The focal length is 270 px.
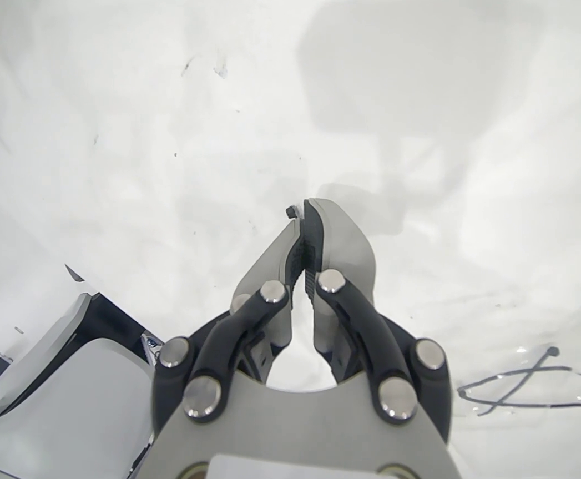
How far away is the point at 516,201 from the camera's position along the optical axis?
0.315 ft

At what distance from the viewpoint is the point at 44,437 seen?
314 mm

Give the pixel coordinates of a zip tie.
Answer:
[292, 210]

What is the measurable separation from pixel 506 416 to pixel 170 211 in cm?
27.1

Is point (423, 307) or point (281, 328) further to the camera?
point (423, 307)

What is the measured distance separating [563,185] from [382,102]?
71 mm

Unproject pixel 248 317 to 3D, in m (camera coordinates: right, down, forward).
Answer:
(-0.011, 0.021, 0.075)

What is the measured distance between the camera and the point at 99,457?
34.8 cm

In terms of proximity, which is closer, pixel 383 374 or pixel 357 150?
pixel 383 374

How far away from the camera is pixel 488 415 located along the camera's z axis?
0.639 ft

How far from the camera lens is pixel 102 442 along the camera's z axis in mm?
357

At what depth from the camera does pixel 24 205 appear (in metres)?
0.195

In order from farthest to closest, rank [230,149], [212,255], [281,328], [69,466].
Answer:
[69,466] → [212,255] → [230,149] → [281,328]

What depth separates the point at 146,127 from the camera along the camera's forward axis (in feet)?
0.401

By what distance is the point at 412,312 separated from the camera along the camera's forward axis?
0.149 meters

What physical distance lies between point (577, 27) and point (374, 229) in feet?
0.300

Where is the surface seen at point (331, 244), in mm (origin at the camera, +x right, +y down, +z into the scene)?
(15, 2, 94)

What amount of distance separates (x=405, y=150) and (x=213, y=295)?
157 mm
